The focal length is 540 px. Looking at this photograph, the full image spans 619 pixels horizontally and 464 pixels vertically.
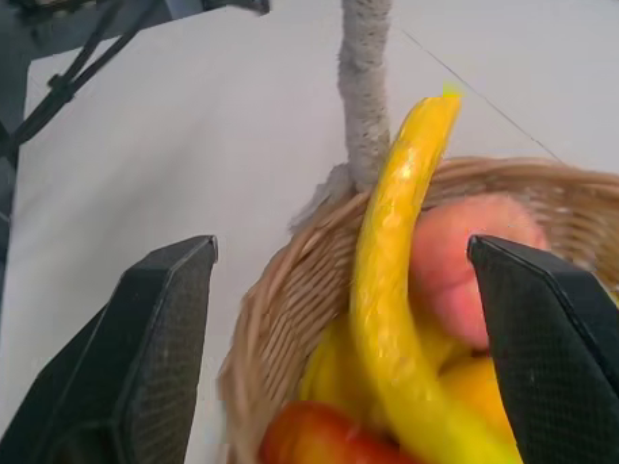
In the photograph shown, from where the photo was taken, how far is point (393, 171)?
221 millimetres

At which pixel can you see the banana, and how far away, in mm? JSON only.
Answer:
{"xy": [402, 273], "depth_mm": 208}

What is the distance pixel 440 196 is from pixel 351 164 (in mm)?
50

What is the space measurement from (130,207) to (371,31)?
0.264 m

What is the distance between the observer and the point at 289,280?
226mm

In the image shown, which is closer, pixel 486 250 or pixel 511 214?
pixel 486 250

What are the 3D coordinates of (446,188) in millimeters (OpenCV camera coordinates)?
(65, -21, 254)

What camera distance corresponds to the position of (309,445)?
0.184 m

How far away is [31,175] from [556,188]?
1.288 feet

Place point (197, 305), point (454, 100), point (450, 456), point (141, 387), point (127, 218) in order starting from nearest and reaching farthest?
point (141, 387) → point (197, 305) → point (450, 456) → point (454, 100) → point (127, 218)

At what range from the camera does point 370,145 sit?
226 mm

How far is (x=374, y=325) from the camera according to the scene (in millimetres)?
199

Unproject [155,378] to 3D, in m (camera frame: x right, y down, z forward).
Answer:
(-0.019, 0.018, 0.066)

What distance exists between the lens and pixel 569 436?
0.225 ft

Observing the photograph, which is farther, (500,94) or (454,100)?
(500,94)

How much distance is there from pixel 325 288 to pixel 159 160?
9.21 inches

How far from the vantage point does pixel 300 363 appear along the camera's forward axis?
0.241 metres

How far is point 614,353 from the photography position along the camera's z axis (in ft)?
0.209
